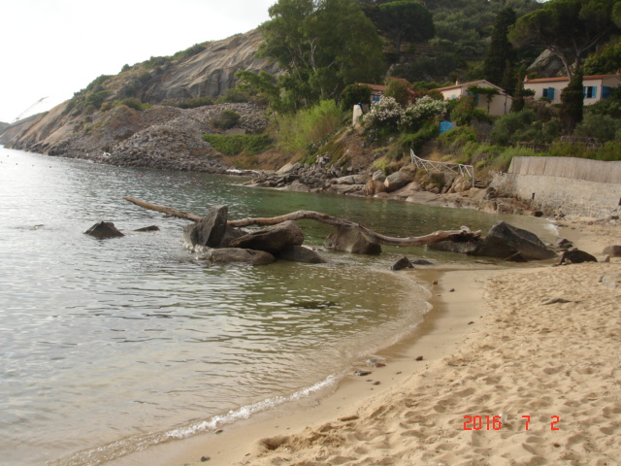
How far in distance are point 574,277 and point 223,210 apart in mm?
11099

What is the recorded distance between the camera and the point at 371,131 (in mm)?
55469

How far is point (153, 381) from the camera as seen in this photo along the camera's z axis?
23.2 feet

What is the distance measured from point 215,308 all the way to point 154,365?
3.30 meters

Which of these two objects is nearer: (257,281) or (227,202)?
(257,281)

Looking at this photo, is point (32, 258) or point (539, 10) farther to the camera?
point (539, 10)

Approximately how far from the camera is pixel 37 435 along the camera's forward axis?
566 cm

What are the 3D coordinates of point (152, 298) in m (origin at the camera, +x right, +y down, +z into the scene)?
(-3.57, 1.48, 11.55)

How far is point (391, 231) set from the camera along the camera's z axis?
23219 mm

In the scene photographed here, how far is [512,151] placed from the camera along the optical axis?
37125 millimetres

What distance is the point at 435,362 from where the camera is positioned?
7.55 meters

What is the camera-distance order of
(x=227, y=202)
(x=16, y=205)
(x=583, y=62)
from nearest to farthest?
(x=16, y=205) → (x=227, y=202) → (x=583, y=62)

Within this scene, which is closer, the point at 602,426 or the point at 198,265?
the point at 602,426

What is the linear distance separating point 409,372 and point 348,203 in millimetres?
29130

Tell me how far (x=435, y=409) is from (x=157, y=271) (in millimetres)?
10559

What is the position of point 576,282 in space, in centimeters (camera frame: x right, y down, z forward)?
(627, 115, 1203)

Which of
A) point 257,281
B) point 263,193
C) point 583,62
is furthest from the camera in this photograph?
point 583,62

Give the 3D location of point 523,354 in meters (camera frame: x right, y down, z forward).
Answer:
(3.03, 1.73, 7.26)

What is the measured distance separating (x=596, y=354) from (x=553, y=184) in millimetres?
26905

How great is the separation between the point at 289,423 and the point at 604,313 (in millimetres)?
6238

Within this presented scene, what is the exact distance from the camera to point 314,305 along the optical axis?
11.4m

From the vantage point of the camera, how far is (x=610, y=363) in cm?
633

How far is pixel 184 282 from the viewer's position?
1326 cm
